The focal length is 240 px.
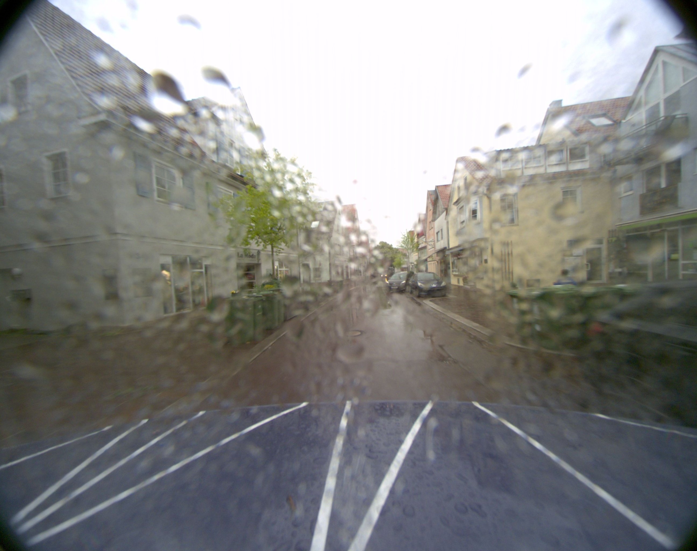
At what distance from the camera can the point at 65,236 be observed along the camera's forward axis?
746 cm

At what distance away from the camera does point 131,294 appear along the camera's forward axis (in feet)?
24.4

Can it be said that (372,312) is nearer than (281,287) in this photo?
No

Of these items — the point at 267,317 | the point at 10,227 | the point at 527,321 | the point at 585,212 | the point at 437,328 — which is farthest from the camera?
the point at 585,212

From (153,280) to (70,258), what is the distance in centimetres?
233

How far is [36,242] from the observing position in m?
7.79

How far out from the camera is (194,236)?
31.6 ft

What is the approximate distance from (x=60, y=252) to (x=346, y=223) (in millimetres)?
38811

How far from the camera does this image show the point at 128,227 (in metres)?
7.38

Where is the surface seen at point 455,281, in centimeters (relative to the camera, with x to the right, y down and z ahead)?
(982, 26, 2271)

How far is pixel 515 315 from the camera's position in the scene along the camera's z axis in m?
5.19

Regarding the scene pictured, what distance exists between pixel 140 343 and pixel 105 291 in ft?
7.41

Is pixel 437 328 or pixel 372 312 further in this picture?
pixel 372 312

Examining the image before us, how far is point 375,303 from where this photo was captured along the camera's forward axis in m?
13.3

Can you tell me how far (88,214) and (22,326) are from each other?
5.01 meters

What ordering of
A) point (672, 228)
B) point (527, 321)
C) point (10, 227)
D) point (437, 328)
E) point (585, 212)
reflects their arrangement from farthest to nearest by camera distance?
point (585, 212) → point (672, 228) → point (10, 227) → point (437, 328) → point (527, 321)

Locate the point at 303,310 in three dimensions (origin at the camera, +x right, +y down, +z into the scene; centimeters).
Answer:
(-194, 136, 1038)

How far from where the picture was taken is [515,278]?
14519 millimetres

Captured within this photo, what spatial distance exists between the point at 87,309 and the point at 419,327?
1020cm

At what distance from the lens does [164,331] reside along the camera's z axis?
8.08 meters

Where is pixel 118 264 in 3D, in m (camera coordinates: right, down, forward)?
(-6.78, -0.40, 7.17)

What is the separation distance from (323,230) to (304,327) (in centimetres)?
2377

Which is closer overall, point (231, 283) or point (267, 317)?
point (267, 317)
